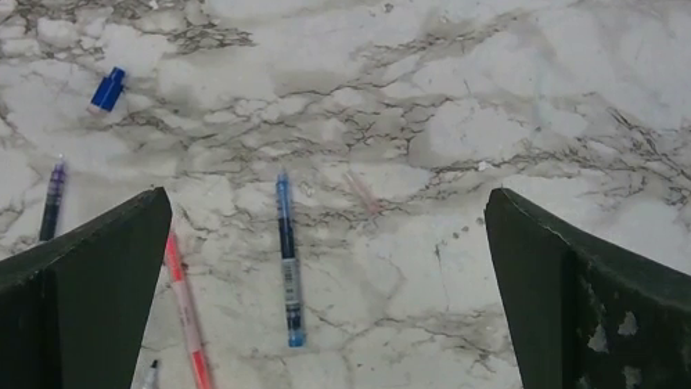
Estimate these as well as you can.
To get to the blue pen at 284,206, does the red-pink pen at 183,301 need to travel up or down in the frame? Format: JSON
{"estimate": "up"}
which way sideways does the blue pen at 284,206 need to go in the picture to line up with the gripper? Format: JSON
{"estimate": "right"}
So in this frame, is the red-pink pen at 183,301 off to the left or the right of the gripper? Format: JSON
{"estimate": "left"}
